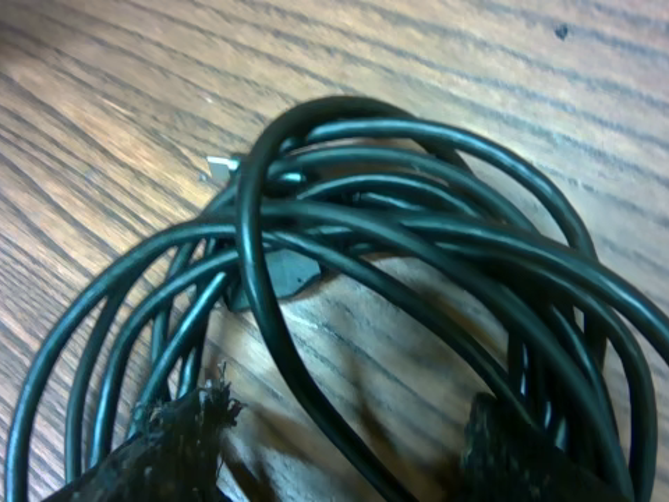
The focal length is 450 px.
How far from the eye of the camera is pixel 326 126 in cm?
11.0

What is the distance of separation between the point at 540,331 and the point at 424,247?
2.8 cm

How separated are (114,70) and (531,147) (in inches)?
5.01

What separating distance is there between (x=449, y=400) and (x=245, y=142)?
0.09 metres

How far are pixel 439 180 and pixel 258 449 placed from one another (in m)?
0.08

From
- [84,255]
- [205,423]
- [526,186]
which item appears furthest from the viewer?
[84,255]

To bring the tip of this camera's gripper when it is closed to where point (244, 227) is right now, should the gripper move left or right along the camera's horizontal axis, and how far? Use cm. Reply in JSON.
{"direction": "left", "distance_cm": 1.9}

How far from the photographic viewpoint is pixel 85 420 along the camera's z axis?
12.8cm

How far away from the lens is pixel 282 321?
8.3 cm

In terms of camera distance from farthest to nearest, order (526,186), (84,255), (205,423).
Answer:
(84,255), (526,186), (205,423)

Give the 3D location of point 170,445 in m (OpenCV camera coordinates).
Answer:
(-0.025, 0.029, 0.069)

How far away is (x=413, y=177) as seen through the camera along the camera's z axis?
0.340 feet

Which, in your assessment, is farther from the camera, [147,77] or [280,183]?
[147,77]

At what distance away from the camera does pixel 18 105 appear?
148 millimetres

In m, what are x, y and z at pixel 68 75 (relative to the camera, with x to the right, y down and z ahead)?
(-0.085, -0.056, 0.146)

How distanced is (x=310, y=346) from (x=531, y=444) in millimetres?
64

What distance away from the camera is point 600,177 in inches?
4.41

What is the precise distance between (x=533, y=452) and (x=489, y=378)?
0.03 meters

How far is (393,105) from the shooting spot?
0.396ft

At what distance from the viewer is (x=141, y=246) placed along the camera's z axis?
0.10 m

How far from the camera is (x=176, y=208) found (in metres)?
0.13

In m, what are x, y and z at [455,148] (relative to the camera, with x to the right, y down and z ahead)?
(0.029, -0.025, 0.109)

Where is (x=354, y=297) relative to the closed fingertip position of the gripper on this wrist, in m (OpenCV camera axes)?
(0.003, -0.022, 0.025)

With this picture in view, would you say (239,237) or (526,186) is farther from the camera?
(526,186)

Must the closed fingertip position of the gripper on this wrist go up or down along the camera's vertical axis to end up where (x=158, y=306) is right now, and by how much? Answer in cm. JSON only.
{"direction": "up", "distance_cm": 2.1}

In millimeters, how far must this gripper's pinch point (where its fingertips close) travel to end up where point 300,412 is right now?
28
